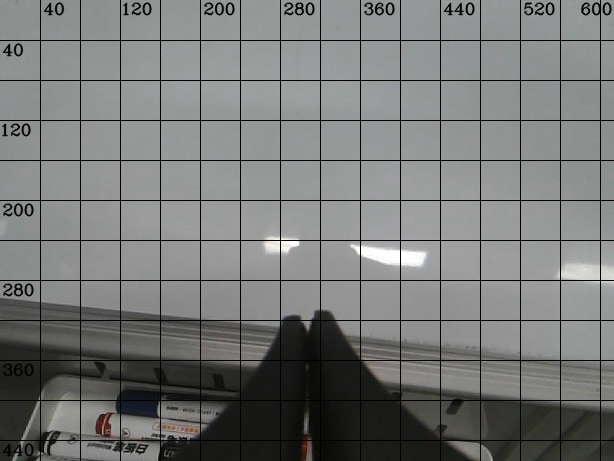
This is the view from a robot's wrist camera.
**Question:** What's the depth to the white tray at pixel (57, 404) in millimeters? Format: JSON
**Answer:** {"result_mm": 333}

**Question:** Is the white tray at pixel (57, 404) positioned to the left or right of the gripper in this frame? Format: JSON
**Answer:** {"result": "left"}

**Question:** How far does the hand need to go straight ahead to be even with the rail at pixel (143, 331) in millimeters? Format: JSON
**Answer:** {"result_mm": 74}

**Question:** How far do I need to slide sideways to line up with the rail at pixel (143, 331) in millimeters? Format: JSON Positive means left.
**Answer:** {"left_mm": 71}

